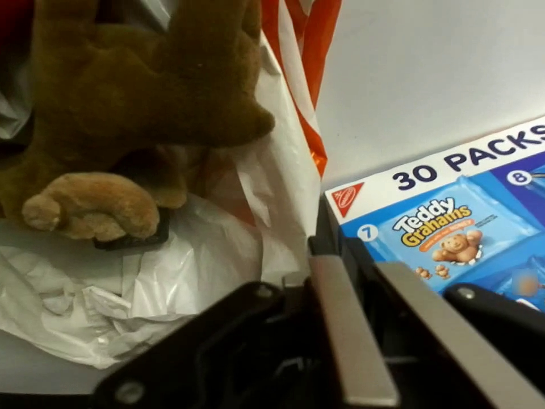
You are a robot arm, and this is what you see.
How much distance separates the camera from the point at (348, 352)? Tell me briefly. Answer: Roughly 86 mm.
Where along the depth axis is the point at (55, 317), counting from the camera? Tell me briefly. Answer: 232 mm from the camera.
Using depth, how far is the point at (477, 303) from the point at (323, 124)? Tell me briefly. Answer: Estimated: 209 mm.
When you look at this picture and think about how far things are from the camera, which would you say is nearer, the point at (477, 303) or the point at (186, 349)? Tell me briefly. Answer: That would be the point at (186, 349).
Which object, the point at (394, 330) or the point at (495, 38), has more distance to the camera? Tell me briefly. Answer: The farther one is the point at (495, 38).
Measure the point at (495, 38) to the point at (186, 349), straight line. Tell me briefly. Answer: Roughly 297 mm.
